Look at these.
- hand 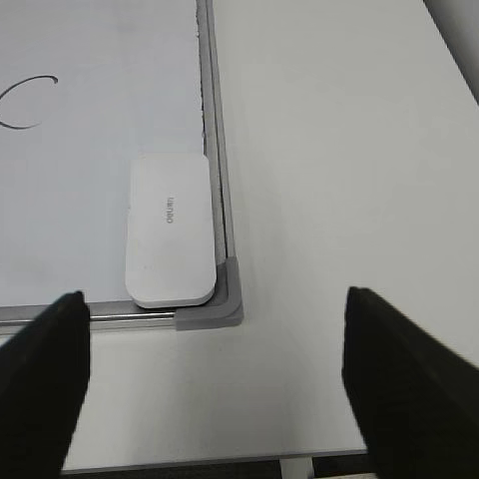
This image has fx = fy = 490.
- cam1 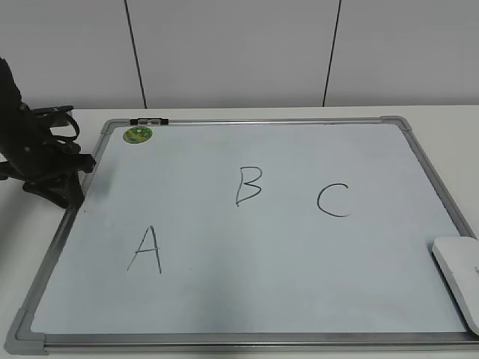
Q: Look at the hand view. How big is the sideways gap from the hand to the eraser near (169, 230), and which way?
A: left 3.1 centimeters
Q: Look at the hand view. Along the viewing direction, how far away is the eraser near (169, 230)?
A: 37.9 centimeters
